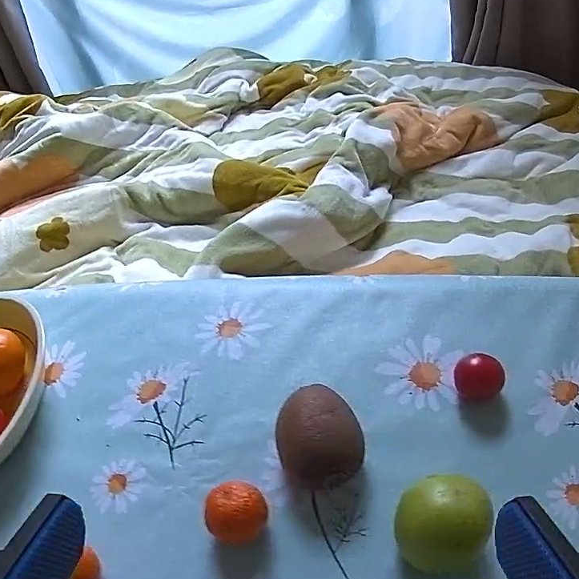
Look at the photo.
Prompt: If the kiwi near (x=319, y=435) were nudged slightly to the left from the camera's view, would the kiwi near (x=319, y=435) and the green apple near (x=443, y=523) end up further apart or closer together?
Response: Further apart.

Prompt: After exchanging the two side halves of this picture, would the right half contain the green apple near (x=443, y=523)?
Response: No.

